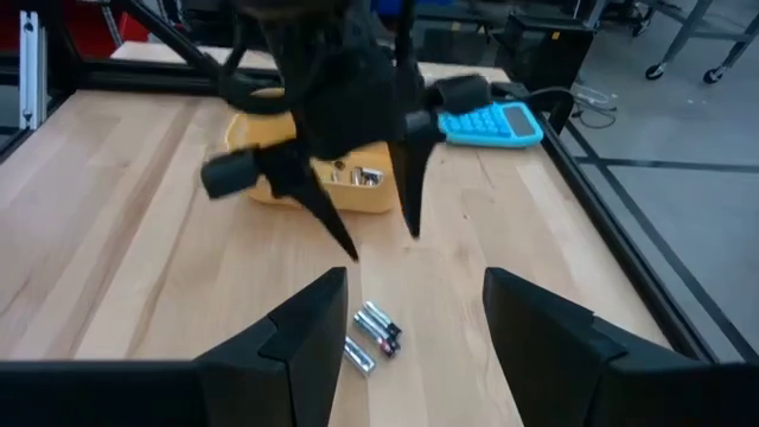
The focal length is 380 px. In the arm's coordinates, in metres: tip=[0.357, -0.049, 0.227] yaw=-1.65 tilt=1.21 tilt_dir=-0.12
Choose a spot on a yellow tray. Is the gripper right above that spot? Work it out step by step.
Yellow tray: at (254, 129)
Spot straight below the gripper: below the image
Error right in the image ≈ -0.154 m
Error up in the image ≈ 0.366 m
Image right, in the arm's axes = (cos(yaw), sin(yaw)) = (cos(-1.65), sin(-1.65)) = (-0.079, -0.997)
Image up, in the arm's axes = (-sin(yaw), cos(yaw)) = (0.997, -0.079)
Move = error right * image right + error up * image up = -0.154 * (-0.079, -0.997) + 0.366 * (0.997, -0.079) = (0.377, 0.125) m
Goal = tip + move = (0.357, -0.049) + (0.377, 0.125) = (0.734, 0.076) m
Distance to move = sqrt(0.377^2 + 0.125^2) = 0.397 m
Lined up (within 0.02 m)? 0.397 >= 0.02, so no
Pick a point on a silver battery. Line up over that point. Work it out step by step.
Silver battery: at (354, 354)
Spot straight below the gripper: below the image
Error right in the image ≈ -0.012 m
Error up in the image ≈ 0.103 m
Image right, in the arm's axes = (cos(yaw), sin(yaw)) = (cos(-1.65), sin(-1.65)) = (-0.079, -0.997)
Image up, in the arm's axes = (-sin(yaw), cos(yaw)) = (0.997, -0.079)
Move = error right * image right + error up * image up = -0.012 * (-0.079, -0.997) + 0.103 * (0.997, -0.079) = (0.104, 0.004) m
Goal = tip + move = (0.357, -0.049) + (0.104, 0.004) = (0.461, -0.045) m
Distance to move = sqrt(0.104^2 + 0.004^2) = 0.104 m
Lined up before the move (within 0.02 m)? 0.104 >= 0.02, so no
